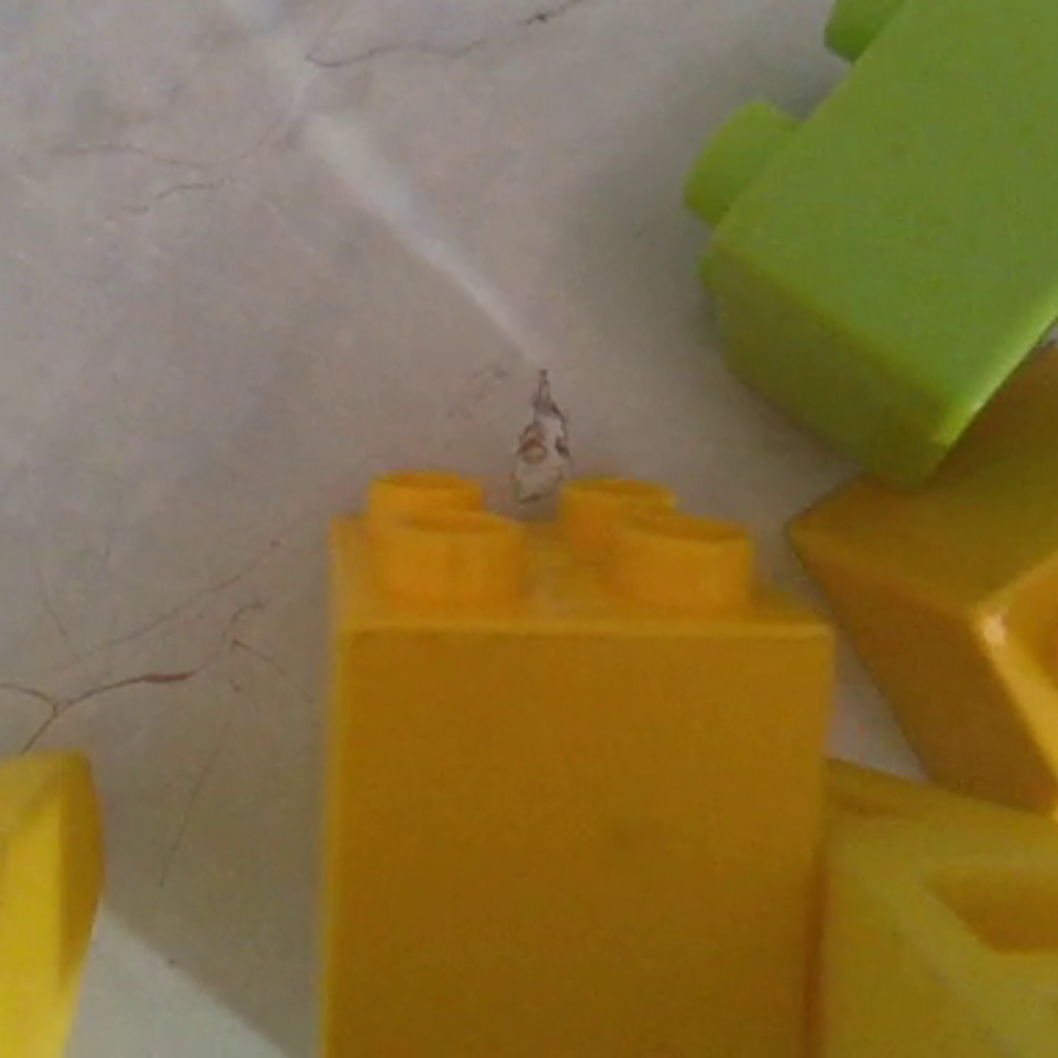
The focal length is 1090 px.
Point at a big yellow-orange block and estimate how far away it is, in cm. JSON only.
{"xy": [576, 726], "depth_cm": 7.1}
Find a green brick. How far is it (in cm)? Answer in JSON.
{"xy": [1045, 65], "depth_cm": 6.6}
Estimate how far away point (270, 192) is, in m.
0.094
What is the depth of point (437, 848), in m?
0.071
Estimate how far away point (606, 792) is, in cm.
7.2
